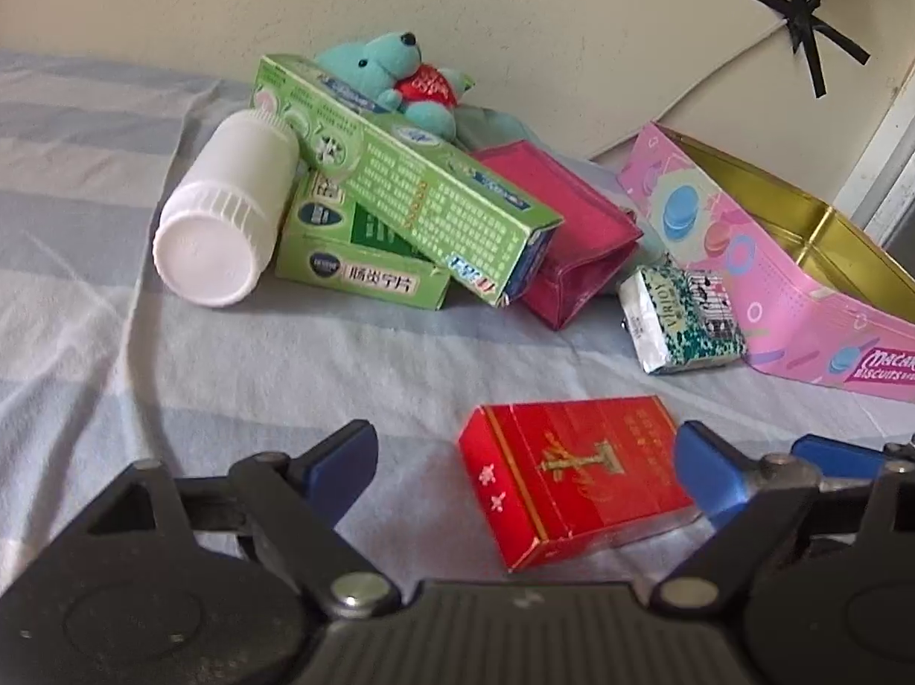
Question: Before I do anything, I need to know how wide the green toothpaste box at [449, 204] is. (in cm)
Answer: 5

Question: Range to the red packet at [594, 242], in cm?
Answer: 28

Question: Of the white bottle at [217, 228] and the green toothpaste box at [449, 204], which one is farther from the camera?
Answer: green toothpaste box

